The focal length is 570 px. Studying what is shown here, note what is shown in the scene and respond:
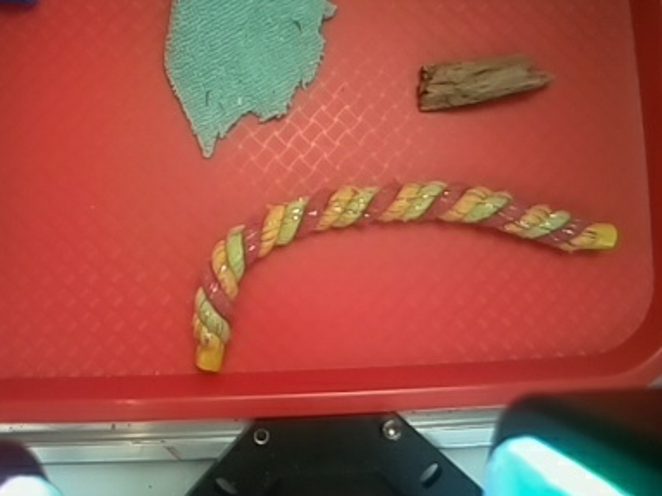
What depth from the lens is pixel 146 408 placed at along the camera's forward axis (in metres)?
0.246

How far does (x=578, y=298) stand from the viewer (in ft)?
0.929

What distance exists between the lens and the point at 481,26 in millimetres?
285

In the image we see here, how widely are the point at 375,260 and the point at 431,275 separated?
2.7 centimetres

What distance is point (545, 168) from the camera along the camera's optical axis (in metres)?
0.285

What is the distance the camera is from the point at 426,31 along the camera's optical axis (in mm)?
282

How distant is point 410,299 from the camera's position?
27.3cm

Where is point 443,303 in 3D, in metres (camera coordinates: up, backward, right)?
(-0.026, -0.275, 0.053)

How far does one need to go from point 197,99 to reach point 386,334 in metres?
0.142

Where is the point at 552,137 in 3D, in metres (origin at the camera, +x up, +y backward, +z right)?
(0.054, -0.286, 0.109)

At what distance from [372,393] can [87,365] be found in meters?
0.131

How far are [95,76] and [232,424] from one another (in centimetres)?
17.6

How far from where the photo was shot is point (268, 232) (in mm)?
258

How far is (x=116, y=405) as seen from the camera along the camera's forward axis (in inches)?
9.61

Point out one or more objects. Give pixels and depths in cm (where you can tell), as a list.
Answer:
- multicoloured twisted rope (362, 216)
- red tray (275, 382): 25.7 cm
- teal cloth (244, 28): 26.8 cm
- wood chip (483, 85): 27.6 cm
